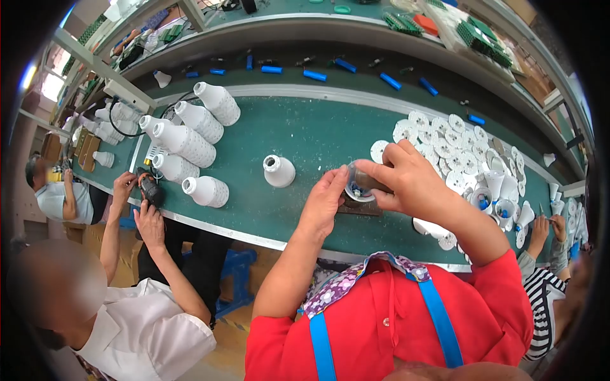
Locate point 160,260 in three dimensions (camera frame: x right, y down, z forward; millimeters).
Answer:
(-393, 167, 407)

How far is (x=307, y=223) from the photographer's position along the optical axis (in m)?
0.282

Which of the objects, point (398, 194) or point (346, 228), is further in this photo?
point (346, 228)

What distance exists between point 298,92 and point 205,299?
713mm

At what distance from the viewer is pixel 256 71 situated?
1.624ft

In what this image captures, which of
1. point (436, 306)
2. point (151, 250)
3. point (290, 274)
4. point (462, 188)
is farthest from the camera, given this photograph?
point (151, 250)

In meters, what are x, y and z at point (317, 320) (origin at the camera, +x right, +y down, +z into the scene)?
(0.017, 0.151, 0.210)

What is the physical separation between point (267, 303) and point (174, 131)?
38.5 centimetres

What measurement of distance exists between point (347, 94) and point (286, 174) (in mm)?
272

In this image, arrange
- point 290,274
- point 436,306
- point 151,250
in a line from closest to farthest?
point 436,306, point 290,274, point 151,250

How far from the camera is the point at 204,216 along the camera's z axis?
44.0 cm

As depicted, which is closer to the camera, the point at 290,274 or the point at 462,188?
the point at 290,274

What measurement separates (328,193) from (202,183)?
263mm

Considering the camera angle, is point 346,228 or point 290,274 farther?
point 346,228

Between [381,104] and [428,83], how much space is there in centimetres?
19.1

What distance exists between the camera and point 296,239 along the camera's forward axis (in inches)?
11.32

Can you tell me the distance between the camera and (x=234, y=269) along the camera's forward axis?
0.932m

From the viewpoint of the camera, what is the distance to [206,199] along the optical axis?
37.8 centimetres

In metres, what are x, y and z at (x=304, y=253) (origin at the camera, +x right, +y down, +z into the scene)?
(0.000, 0.082, 0.285)

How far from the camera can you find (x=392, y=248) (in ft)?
1.266

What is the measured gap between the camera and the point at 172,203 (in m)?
0.458

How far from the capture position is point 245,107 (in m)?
0.474

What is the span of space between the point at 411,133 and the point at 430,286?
0.367m
